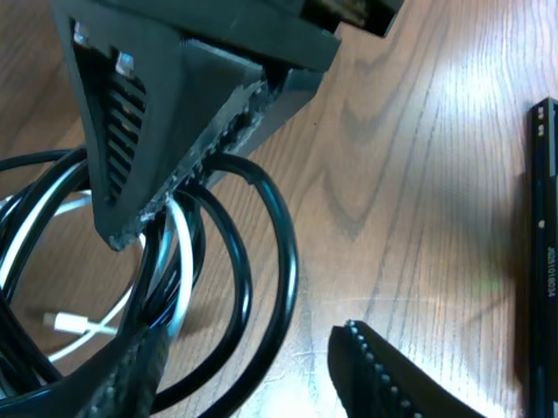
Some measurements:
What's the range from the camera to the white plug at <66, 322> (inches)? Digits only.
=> 9.3
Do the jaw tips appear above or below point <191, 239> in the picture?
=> Below.
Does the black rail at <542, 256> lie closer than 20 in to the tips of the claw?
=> Yes.
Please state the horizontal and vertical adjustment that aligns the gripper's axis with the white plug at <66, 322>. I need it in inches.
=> left 4.5, down 3.7
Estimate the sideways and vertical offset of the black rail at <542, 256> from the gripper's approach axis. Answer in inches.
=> right 10.0, down 4.2
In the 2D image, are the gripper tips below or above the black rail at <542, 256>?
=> Below.
